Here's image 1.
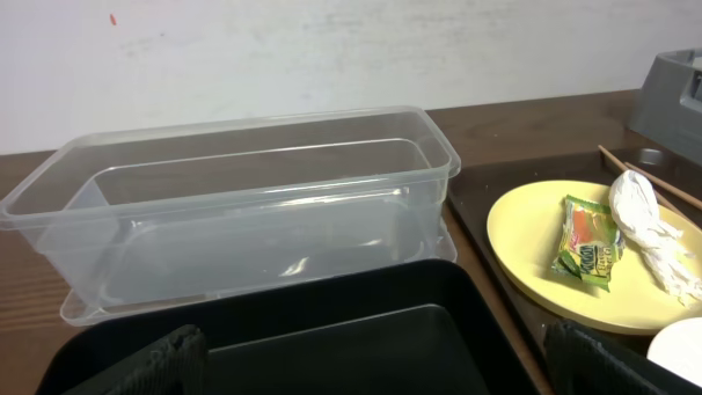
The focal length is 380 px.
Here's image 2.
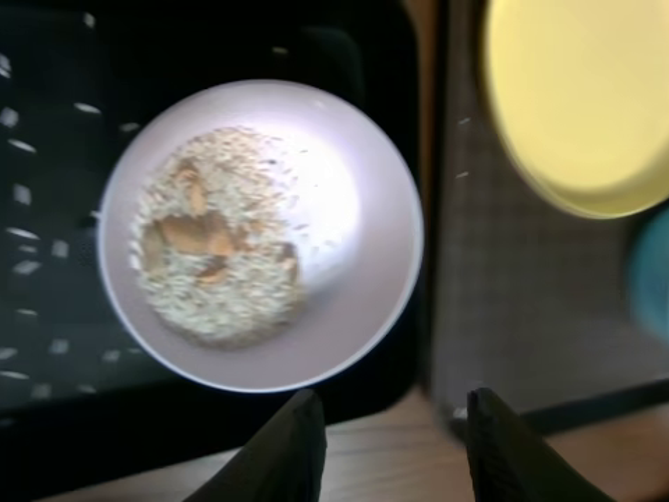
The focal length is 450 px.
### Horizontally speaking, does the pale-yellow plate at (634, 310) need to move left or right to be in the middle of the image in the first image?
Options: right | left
left

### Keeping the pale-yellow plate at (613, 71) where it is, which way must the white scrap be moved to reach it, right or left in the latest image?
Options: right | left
right

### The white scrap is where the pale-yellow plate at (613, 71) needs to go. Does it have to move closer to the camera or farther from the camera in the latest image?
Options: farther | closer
closer

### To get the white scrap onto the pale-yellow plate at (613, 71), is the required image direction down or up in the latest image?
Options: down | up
up

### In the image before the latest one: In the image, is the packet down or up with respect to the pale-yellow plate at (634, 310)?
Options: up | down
up

